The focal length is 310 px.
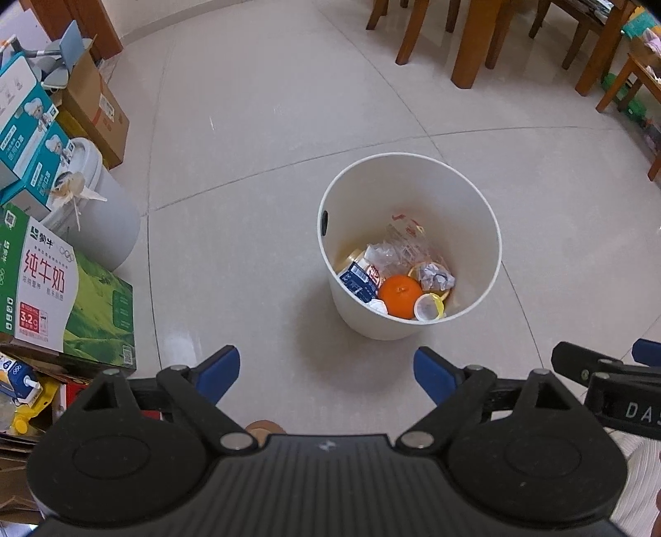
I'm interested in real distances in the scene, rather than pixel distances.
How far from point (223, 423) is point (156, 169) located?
0.88m

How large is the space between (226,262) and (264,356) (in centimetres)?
22.1

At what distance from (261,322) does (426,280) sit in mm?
329

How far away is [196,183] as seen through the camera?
71.1 cm

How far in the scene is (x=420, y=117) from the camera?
0.78m

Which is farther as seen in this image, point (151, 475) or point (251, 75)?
point (251, 75)

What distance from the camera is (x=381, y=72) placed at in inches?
33.24

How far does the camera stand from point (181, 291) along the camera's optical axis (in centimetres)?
62.7

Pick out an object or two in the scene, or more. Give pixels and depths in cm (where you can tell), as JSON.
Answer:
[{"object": "clear plastic wrapper", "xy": [396, 244]}, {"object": "small yellow-rimmed cup", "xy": [428, 308], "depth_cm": 45.7}, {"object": "white round bin", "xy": [475, 198], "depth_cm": 37.7}, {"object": "white lidded bucket", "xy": [103, 223], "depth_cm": 53.2}, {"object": "cardboard box", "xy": [98, 112], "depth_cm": 59.7}, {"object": "green milk carton box", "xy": [61, 297]}]

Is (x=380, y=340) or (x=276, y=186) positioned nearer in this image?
(x=380, y=340)

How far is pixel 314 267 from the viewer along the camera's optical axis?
2.082 ft

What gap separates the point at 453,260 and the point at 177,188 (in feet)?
2.22

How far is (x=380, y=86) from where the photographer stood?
0.82 metres

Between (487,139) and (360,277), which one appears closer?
(360,277)

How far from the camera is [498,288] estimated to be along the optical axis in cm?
60.9

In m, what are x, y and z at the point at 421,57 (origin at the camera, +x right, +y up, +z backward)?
(0.354, 0.838, -0.887)

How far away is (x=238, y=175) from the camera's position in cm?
71.3

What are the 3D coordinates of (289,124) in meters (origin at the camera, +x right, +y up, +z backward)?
(-0.104, 0.430, -0.763)
